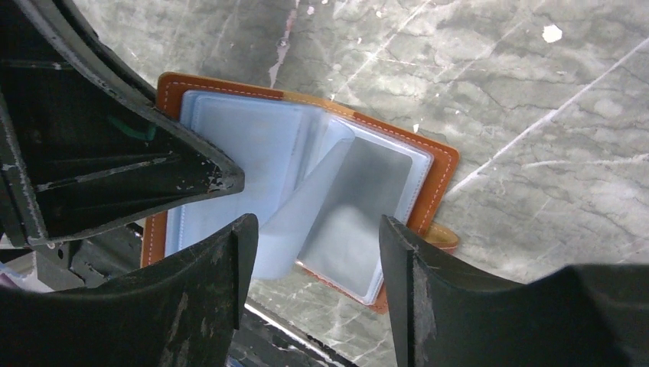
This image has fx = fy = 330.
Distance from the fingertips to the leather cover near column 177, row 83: 8.3 cm.
